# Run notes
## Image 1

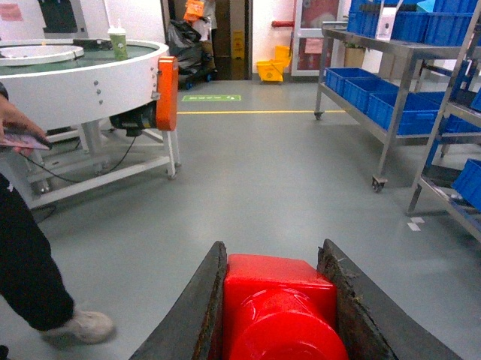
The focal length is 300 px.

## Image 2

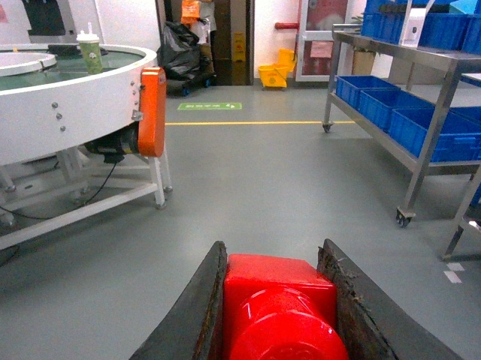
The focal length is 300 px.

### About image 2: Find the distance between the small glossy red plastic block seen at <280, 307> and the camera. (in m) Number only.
0.072

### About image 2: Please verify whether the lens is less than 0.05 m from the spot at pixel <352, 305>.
No

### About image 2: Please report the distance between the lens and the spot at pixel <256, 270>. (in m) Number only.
0.089

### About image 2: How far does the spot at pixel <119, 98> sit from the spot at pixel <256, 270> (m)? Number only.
1.420

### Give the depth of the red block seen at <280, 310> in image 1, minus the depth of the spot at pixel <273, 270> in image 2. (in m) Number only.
-0.020

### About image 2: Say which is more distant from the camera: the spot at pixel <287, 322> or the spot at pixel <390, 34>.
spot at pixel <390, 34>

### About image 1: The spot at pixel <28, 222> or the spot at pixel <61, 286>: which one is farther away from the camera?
spot at pixel <61, 286>

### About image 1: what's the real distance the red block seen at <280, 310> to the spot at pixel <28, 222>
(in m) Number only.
0.923

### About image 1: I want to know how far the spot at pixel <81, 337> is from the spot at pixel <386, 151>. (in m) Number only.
1.847

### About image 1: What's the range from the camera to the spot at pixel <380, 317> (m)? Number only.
0.067

